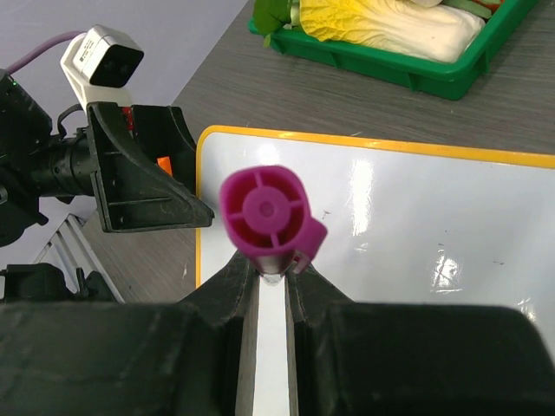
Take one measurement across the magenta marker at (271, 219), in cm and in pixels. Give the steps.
Physical size ≈ 1.8 cm
Opposite edges: (232, 241), (307, 200)
Size in the image = √((307 - 232)² + (241 - 200)²) = 85 px
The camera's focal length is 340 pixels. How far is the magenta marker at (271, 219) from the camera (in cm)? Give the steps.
Distance = focal length × physical size / size in the image = 340 × 1.8 / 85 = 7.2 cm
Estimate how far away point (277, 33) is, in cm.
49.2
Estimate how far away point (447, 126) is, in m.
0.365
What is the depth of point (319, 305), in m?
0.078
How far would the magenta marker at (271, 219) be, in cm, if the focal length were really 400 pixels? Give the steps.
Distance = focal length × physical size / size in the image = 400 × 1.8 / 85 = 8.5 cm
